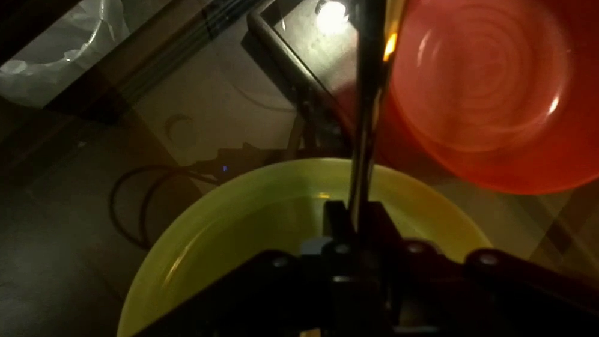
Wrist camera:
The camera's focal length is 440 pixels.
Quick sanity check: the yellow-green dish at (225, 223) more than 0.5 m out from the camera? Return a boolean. false
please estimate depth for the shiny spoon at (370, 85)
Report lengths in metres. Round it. The depth is 0.13 m.
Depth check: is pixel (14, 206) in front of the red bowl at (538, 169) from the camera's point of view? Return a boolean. false
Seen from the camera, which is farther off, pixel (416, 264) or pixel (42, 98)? Pixel (42, 98) sits farther back.
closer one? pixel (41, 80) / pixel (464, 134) Pixel (464, 134) is the nearer one.
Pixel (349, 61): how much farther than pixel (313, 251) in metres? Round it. by 0.16 m
